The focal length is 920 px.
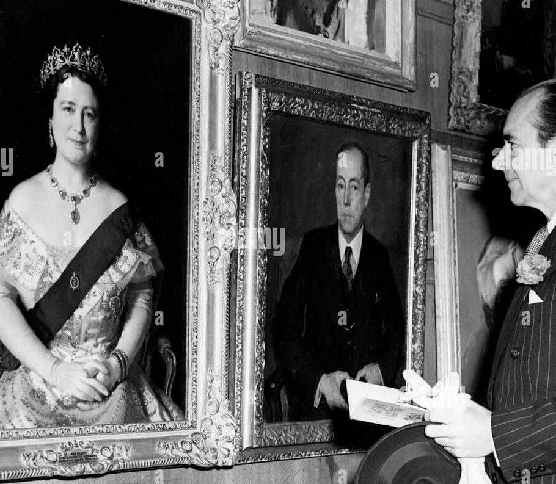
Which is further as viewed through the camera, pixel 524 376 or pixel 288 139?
pixel 288 139

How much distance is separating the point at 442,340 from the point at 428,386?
166 cm

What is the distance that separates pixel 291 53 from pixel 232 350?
119 centimetres

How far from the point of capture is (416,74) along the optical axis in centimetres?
422

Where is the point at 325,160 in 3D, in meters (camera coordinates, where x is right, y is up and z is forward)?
(0.19, 0.32, 3.69)

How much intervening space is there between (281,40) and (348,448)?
165cm

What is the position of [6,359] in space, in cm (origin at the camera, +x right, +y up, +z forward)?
(-82, -35, 272)

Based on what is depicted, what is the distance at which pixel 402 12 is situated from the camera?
13.3 feet

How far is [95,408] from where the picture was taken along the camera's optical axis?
291 cm

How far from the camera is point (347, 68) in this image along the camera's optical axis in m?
3.83

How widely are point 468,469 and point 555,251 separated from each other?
26.6 inches

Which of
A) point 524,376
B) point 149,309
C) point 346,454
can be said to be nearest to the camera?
point 524,376

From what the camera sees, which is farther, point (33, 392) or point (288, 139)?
point (288, 139)

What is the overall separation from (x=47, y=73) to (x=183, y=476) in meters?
1.46

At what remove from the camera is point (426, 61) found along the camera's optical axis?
4.28 m

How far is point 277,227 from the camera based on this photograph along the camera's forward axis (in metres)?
3.49

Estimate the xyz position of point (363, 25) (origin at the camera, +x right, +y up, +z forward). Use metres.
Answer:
(0.36, 0.92, 3.92)

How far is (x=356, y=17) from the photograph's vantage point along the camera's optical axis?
12.8ft

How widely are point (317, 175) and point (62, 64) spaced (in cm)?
117

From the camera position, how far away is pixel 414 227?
408cm

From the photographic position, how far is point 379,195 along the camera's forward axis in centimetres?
392

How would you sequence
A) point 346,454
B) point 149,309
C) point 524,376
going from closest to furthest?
point 524,376
point 149,309
point 346,454

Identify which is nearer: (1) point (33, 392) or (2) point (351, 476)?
(1) point (33, 392)
